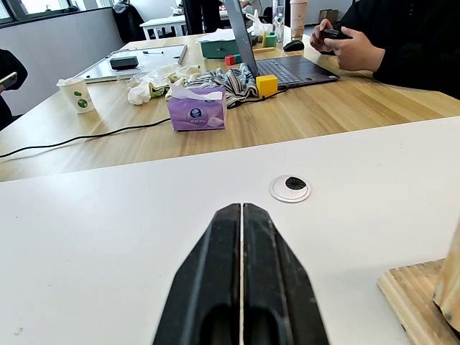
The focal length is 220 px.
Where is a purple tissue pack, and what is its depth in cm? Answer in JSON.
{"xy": [197, 109], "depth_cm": 44.8}
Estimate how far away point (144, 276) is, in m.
0.23
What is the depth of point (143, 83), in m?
0.64
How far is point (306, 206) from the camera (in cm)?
28.5
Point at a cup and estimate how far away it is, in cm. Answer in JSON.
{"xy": [74, 88], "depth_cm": 56.2}
